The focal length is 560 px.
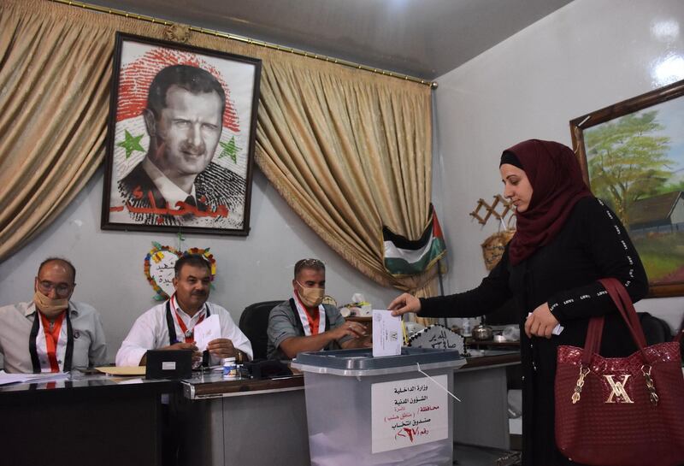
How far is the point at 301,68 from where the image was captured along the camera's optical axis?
4.53 m

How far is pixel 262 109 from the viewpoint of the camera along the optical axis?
428cm

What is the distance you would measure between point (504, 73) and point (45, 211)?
360 centimetres

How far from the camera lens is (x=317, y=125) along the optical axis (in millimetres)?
4434

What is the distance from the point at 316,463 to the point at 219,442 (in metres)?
0.32

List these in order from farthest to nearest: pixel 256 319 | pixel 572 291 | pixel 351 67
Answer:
pixel 351 67
pixel 256 319
pixel 572 291

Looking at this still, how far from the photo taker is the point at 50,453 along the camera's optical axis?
1703 millimetres

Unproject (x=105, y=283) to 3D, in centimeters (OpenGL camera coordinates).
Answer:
(-158, -34, -371)

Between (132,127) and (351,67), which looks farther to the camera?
(351,67)

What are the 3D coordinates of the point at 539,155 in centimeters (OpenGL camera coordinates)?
(64, 25, -181)

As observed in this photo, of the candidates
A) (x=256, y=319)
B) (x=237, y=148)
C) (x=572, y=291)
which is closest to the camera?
(x=572, y=291)

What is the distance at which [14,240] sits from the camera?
132 inches

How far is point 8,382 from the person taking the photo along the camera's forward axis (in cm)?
195

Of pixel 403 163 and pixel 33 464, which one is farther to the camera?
pixel 403 163

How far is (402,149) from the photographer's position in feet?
16.0

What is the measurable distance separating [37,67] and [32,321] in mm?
1617

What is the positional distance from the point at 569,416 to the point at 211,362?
176 centimetres

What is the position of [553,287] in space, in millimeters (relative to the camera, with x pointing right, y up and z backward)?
(661, -171, -1735)

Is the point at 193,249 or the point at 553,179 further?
the point at 193,249

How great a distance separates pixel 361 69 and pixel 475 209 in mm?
1579

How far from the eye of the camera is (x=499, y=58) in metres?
4.67

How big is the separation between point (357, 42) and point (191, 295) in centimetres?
266

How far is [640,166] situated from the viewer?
3.54 m
